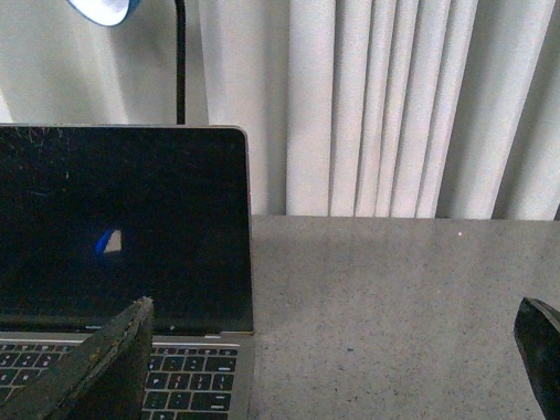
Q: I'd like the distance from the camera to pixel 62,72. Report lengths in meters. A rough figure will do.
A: 0.57 meters.
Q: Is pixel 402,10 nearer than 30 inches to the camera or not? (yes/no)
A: Yes.
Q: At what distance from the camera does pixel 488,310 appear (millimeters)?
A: 466 millimeters.
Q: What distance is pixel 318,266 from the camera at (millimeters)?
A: 533 millimeters.
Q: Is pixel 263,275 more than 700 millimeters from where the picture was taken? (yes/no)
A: No.
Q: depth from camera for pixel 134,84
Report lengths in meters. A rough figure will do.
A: 0.55 meters.
